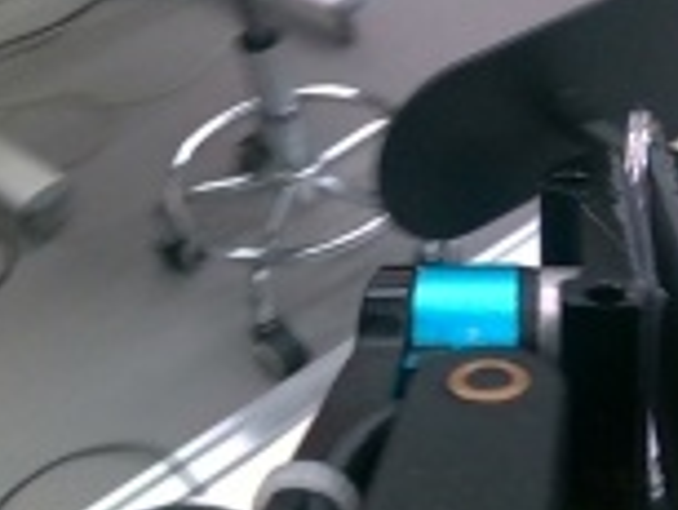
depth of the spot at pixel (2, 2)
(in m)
Approx. 1.89 m

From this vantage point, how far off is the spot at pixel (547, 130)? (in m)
Approx. 0.11 m

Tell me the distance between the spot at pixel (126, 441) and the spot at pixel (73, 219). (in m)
Approx. 0.40 m

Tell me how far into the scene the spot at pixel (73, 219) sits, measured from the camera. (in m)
Approx. 1.42 m

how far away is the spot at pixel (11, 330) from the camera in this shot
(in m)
Approx. 1.29 m

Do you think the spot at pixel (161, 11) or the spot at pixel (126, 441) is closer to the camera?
The spot at pixel (126, 441)

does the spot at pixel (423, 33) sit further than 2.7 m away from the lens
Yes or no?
No

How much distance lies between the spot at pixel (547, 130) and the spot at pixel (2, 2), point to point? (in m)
Approx. 1.93 m

